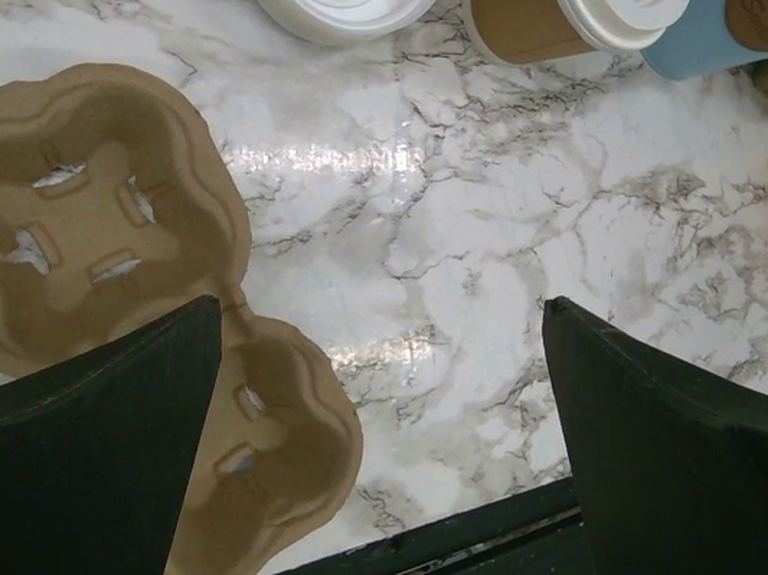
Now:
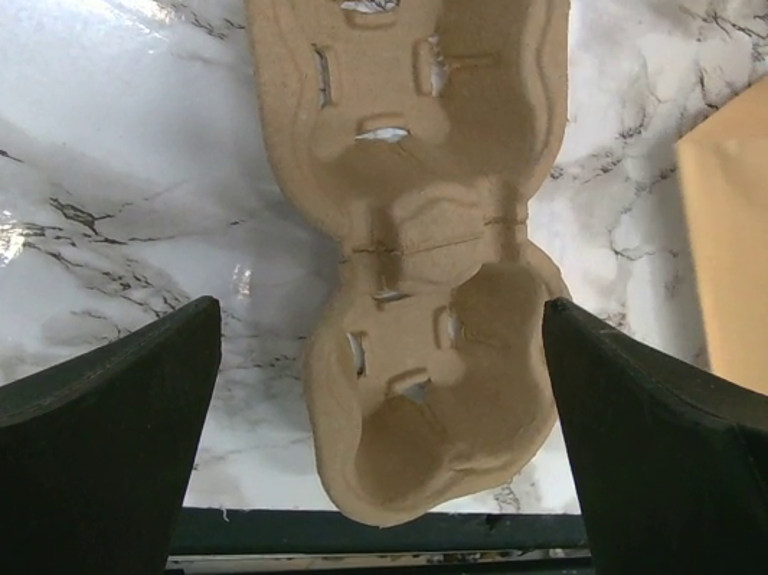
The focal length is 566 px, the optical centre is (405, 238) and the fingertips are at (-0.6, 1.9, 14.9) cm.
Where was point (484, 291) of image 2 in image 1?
[261, 362]
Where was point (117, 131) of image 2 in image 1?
out of view
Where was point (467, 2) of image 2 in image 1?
[138, 144]
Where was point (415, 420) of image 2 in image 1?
[241, 492]
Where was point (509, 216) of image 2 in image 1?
[231, 303]
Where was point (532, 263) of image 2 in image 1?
[266, 332]
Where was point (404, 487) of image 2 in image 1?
[233, 557]
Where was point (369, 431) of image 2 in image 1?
[203, 518]
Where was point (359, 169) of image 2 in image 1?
[90, 311]
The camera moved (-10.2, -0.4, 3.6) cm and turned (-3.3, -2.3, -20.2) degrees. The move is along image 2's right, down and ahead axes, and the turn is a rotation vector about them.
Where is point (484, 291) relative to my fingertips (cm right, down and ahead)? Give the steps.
In image 1: (261, 362)
Lens distortion: small
Without the rotation = (261, 362) rotated by (3.3, 2.3, 20.2) degrees = (258, 276)
Shift in x = 258 - 484 = -226 px
Pixels from centre = 258 - 405 = -147 px
Depth = (focal length · move right - pixels from centre · move ahead) / shift = (566 · (-10.2) - (-147) · 3.6) / (-226) = (-5773.2 - (-529.2)) / (-226) = -5244 / (-226) = 23.2 cm
Right of the camera = (x - centre x) · depth / focal length = (484 - 405) · 23.2 / 566 = 3.2 cm
Down from the camera = (y - centre y) · depth / focal length = (291 - 238) · 23.2 / 566 = 2.2 cm
Offset = (right, down, depth) - fingertips = (3.2, 2.2, 23.2) - (-0.6, 1.9, 14.9) = (3.8, 0.3, 8.3) cm
Would the fingertips close on that exact spot? no
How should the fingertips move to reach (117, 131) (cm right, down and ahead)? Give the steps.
In image 1: out of view, so can't triangulate
Depth ≈ 17.5 cm
Right of the camera = (x - centre x) · depth / focal length = (117 - 405) · 17.5 / 566 = -8.9 cm
Down from the camera = (y - centre y) · depth / focal length = (131 - 238) · 17.5 / 566 = -3.3 cm
Offset = (right, down, depth) - fingertips = (-8.9, -3.3, 17.5) - (-0.6, 1.9, 14.9) = (-8.3, -5.2, 2.6) cm
Would the fingertips close on that exact spot? no
